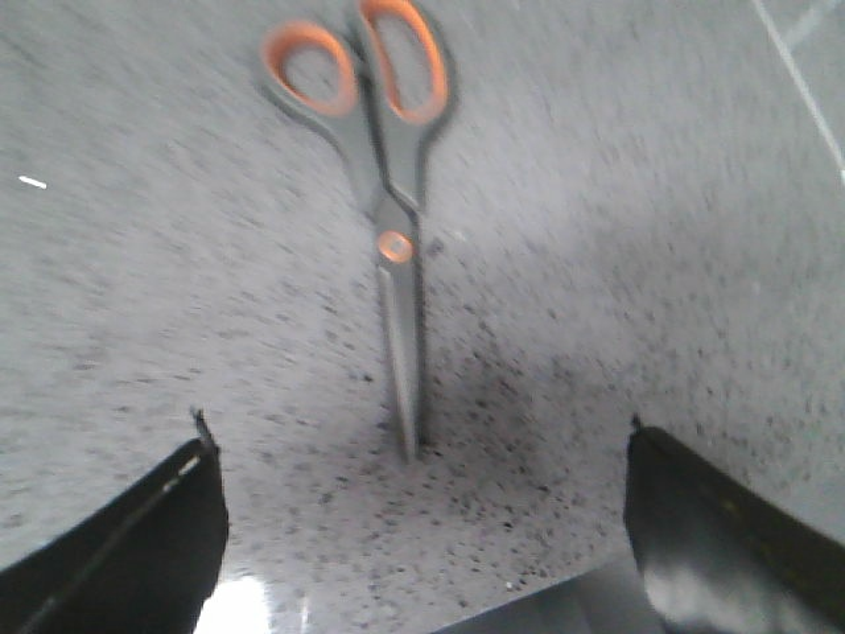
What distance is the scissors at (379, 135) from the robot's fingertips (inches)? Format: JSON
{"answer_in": 6.9}
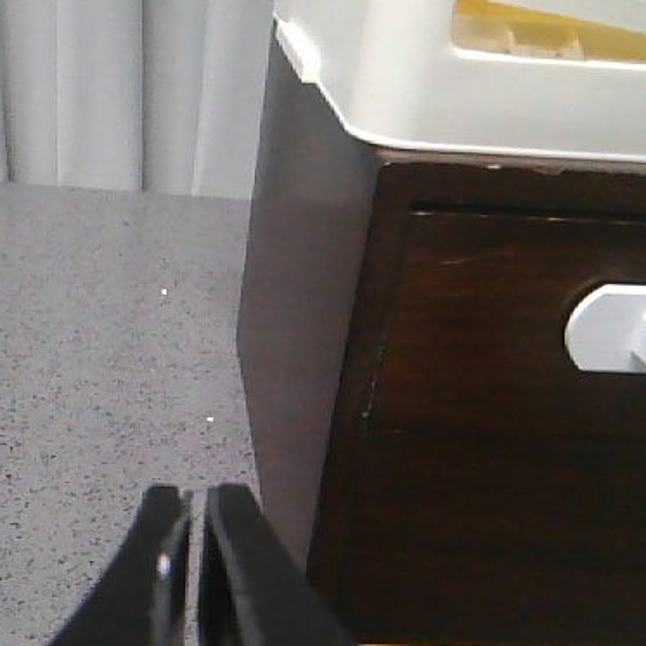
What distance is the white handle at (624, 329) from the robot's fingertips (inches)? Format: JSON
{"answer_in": 7.8}
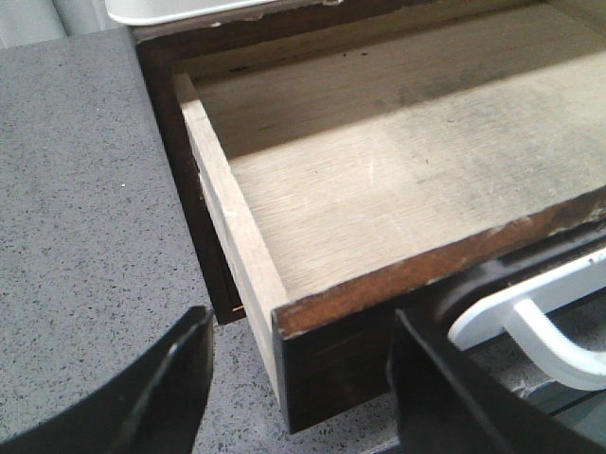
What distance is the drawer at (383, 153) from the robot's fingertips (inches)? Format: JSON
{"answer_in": 6.4}
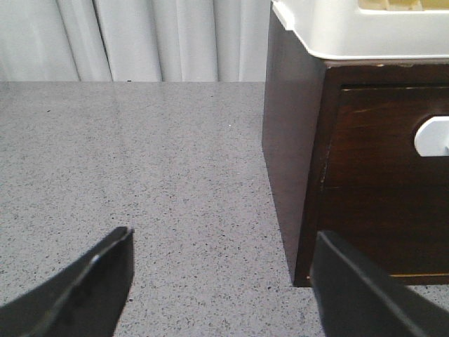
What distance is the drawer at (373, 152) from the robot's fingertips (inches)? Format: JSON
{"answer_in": 6.6}
